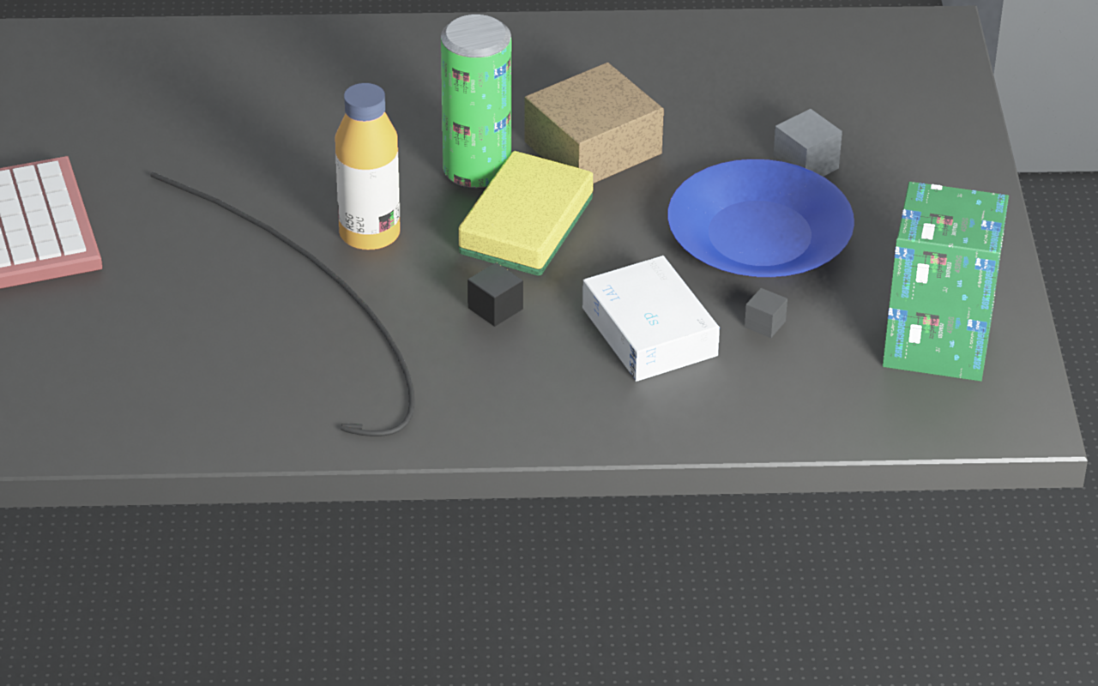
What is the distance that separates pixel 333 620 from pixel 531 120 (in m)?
0.687

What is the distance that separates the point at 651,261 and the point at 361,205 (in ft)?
0.732

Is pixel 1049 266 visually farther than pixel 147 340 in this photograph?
Yes

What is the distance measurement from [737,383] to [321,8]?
1545 mm

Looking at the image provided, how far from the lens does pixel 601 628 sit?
2911 mm

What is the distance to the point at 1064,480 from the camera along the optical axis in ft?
7.192

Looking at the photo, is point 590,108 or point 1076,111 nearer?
point 590,108

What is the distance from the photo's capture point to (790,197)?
238.4cm

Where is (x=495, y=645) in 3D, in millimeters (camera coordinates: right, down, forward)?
(-50, 284, 2893)

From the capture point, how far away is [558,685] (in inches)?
112.44

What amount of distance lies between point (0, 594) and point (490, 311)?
86.0 centimetres

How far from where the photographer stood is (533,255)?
2.310m

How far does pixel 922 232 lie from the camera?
2174mm

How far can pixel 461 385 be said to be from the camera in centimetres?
223.0

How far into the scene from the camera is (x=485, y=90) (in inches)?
91.89

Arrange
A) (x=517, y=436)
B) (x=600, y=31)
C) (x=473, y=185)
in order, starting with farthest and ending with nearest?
(x=600, y=31), (x=473, y=185), (x=517, y=436)

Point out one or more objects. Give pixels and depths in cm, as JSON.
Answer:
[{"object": "block", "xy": [808, 143], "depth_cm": 238.8}, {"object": "sponge", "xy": [526, 213], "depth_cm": 233.8}]

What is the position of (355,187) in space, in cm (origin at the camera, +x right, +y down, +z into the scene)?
(-14.5, -11.7, 230.6)
